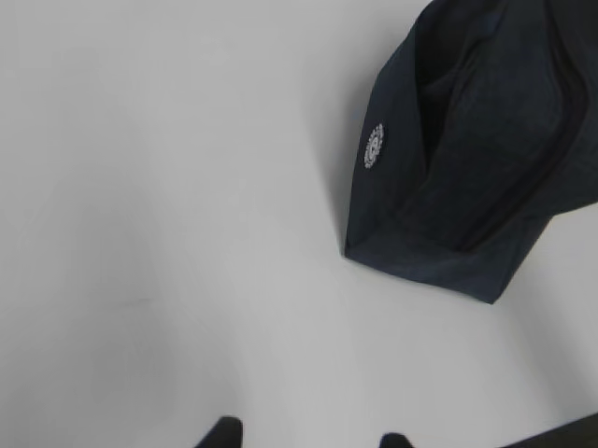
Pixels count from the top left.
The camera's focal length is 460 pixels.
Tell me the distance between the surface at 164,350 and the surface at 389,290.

17 cm

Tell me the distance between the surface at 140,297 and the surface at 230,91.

20 cm

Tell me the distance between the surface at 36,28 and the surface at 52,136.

12 cm

